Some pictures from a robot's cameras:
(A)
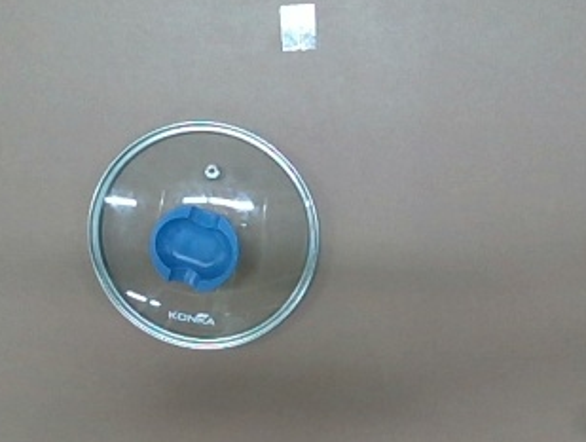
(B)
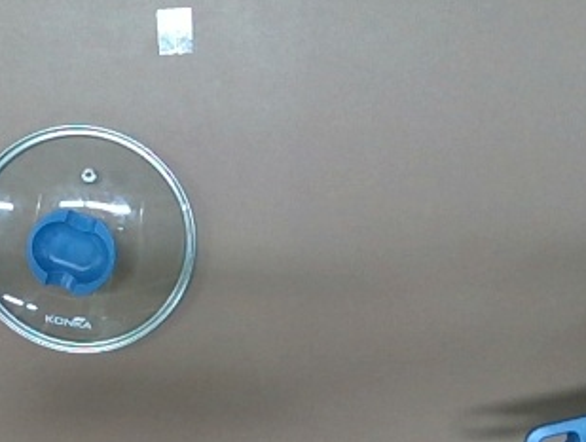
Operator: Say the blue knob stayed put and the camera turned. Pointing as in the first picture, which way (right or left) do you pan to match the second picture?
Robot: right
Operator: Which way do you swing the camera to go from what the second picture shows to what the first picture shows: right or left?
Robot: left
